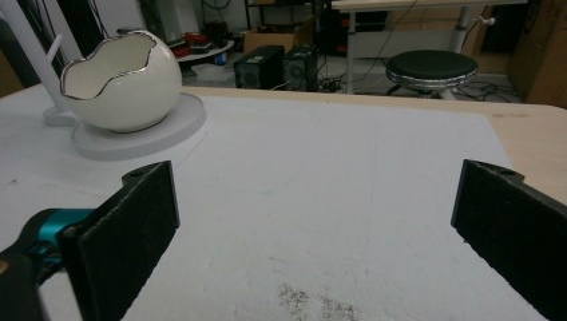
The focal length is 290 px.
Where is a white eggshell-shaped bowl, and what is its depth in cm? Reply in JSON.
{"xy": [121, 83], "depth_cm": 29.6}
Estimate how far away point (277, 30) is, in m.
2.803
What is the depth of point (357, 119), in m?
0.366
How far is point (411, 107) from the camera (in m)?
0.419
